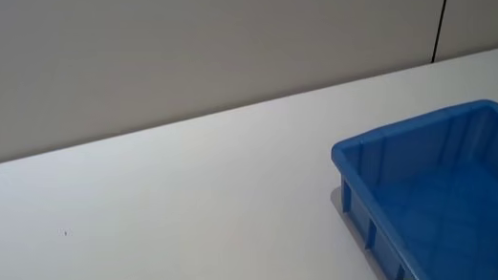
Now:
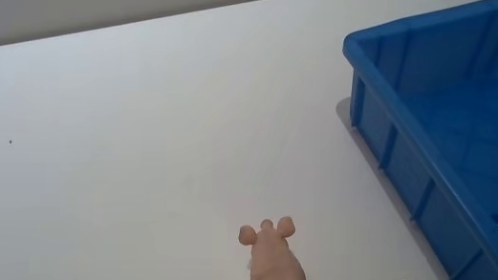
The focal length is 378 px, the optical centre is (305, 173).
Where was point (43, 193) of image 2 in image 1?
[91, 277]
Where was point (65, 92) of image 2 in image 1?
[107, 188]
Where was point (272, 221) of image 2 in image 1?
out of view
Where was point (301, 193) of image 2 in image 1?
[301, 272]
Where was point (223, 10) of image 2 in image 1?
[235, 110]
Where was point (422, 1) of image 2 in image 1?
[401, 96]
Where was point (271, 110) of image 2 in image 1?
[276, 199]
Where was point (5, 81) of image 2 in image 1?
[59, 180]
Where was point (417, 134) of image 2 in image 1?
[387, 228]
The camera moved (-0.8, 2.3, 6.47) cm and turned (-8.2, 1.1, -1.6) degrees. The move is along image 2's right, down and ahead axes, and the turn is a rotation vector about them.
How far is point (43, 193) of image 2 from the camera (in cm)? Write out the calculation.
In image 1: (91, 277)
Lens distortion: small
Corrected for the turn = (91, 277) rotated by (8.2, -1.1, 1.6) degrees = (85, 216)
Shift in x = 85 − 43 = 42 px
Pixels from centre = 85 − 305 = -220 px
Depth = (focal length × move right − pixels from centre × move ahead) ÷ shift = (378 × (-0.8) − (-220) × 6.47) ÷ 42 = (-302.4 − (-1423.4)) ÷ 42 = 1121 ÷ 42 = 26.7 cm
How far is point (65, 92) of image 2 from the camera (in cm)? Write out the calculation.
In image 1: (107, 188)
Lens distortion: small
Corrected for the turn = (107, 188) rotated by (8.2, -1.1, 1.6) degrees = (97, 128)
Shift in y = 128 − 92 = 36 px
Pixels from centre = 128 − 173 = -45 px
Depth = (focal length × move down − pixels from centre × move ahead) ÷ shift = (378 × 2.3 − (-45) × 6.47) ÷ 36 = (869.4 − (-291.15)) ÷ 36 = 1160.55 ÷ 36 = 32.2 cm
